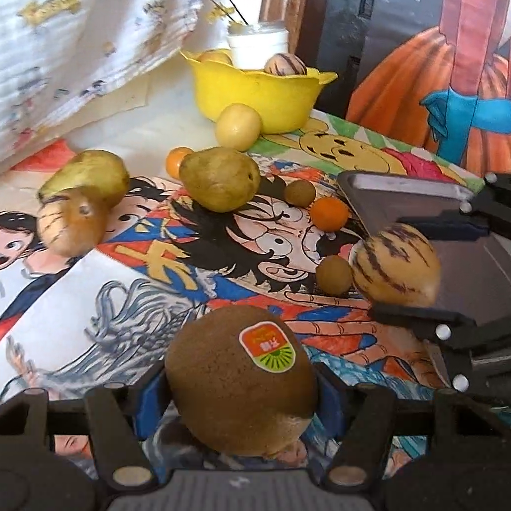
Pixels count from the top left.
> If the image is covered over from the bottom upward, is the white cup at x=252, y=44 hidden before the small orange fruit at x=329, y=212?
no
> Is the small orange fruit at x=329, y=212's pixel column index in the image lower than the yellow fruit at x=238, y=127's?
no
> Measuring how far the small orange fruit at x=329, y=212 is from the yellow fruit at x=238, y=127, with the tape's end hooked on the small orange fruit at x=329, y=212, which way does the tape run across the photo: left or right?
left
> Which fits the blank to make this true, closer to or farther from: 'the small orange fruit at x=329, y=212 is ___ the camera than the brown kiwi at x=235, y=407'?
farther from
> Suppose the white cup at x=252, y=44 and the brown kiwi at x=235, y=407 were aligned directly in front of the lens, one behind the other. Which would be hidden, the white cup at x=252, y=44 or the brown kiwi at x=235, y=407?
the white cup
